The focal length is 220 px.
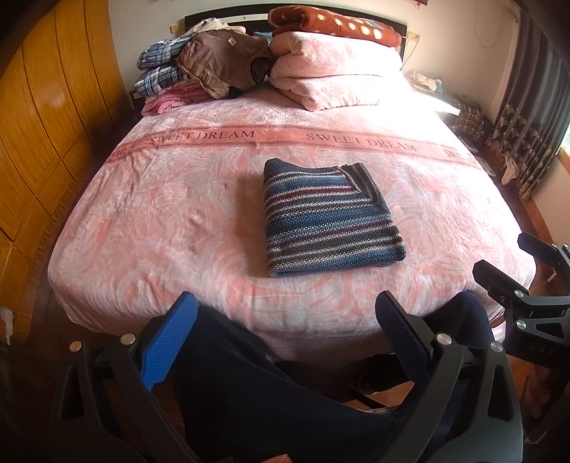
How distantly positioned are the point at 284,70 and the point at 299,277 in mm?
867

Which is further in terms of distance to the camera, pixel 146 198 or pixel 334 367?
pixel 334 367

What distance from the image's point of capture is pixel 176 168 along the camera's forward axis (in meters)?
0.568

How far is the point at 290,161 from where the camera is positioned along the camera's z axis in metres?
0.586

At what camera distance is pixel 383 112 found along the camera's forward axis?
84.4 centimetres

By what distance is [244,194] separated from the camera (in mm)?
508

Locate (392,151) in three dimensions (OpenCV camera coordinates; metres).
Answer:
(0.361, -0.278, 0.644)

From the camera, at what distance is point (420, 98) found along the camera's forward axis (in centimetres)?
130.5

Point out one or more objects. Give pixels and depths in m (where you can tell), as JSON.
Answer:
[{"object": "pink bedspread", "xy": [160, 213], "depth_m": 0.471}, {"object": "striped knit sweater", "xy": [329, 219], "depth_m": 0.405}, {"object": "brown dotted blanket", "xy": [335, 23]}, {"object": "folded pink quilt", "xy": [338, 67], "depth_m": 0.672}]

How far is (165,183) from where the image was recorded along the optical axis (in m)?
0.533

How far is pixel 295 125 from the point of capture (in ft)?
2.314

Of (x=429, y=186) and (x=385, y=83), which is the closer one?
(x=429, y=186)

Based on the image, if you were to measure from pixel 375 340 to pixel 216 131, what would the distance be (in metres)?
0.792

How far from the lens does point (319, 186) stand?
0.447m

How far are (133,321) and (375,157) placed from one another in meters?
0.782

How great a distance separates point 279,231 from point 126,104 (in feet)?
8.096

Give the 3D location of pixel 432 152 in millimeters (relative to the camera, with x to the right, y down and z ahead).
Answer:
(578, -322, 679)

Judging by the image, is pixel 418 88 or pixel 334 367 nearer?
pixel 334 367
